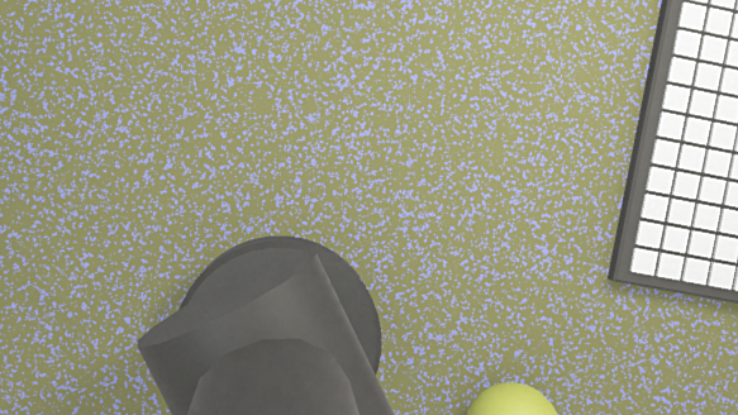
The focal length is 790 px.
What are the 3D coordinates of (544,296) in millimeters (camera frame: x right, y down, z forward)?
(124, 62, 561)

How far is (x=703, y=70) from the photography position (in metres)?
0.540

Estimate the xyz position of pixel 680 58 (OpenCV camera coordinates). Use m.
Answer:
(0.214, -0.102, 0.541)

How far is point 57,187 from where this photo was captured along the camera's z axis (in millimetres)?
525

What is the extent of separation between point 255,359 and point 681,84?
365mm

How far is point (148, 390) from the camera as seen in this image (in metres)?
0.542

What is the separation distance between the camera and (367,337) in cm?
51.6

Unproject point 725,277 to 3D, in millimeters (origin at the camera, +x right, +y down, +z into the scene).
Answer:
(248, 49, 554)

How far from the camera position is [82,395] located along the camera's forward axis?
21.19 inches

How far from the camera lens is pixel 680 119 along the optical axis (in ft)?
1.776

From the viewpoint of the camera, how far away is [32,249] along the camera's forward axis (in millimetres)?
527

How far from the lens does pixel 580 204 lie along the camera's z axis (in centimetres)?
55.8

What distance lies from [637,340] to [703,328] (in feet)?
0.162

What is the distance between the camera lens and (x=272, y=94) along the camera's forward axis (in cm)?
53.2
